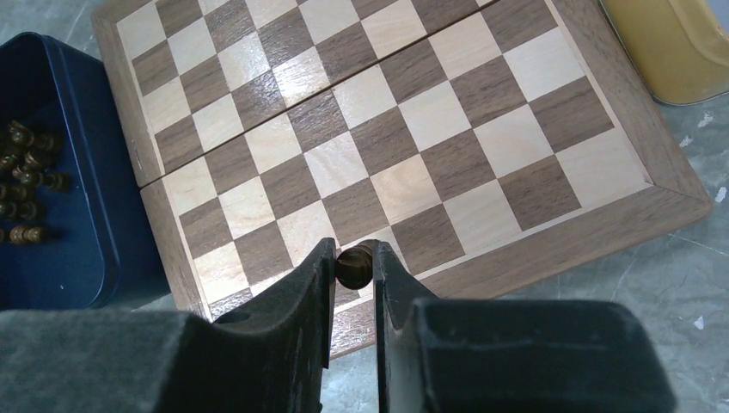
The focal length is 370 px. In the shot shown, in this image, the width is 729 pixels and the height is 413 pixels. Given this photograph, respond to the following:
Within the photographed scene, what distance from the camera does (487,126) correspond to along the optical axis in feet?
0.645

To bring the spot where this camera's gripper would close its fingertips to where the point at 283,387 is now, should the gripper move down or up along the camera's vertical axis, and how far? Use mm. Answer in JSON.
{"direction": "down", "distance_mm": 16}

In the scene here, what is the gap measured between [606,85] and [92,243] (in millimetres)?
354

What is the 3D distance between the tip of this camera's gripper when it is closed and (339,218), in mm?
64

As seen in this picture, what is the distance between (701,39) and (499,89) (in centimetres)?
8.3

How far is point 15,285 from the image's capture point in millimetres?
296

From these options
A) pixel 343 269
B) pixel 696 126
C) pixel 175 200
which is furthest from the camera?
pixel 175 200

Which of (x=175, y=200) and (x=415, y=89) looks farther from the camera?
(x=175, y=200)

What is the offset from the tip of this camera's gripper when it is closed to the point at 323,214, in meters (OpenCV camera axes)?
(-0.022, -0.013, 0.065)

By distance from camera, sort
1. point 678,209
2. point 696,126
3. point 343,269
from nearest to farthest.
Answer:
point 343,269
point 678,209
point 696,126

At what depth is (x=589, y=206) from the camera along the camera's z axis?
18.2cm

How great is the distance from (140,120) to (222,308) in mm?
138

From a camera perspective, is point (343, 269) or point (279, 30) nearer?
point (343, 269)

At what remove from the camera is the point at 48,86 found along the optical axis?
0.283 metres

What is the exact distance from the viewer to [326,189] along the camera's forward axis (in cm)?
21.5

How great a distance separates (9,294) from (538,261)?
0.393 meters

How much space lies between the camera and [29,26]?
1.043ft

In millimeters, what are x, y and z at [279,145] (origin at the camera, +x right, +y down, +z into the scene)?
(-55, -35, 224)

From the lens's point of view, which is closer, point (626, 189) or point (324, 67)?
point (626, 189)

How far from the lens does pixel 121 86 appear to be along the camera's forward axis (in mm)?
256

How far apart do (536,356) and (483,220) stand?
16.8 cm

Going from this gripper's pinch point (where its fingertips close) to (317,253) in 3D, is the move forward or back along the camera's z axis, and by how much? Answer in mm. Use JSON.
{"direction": "back", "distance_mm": 18}

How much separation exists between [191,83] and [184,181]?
0.064 m

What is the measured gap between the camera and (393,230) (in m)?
0.204

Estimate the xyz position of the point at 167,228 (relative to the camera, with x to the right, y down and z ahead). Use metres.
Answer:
(-0.131, 0.015, 0.238)

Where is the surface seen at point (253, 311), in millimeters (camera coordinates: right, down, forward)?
(-26, 23, 80)

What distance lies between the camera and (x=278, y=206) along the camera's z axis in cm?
22.1
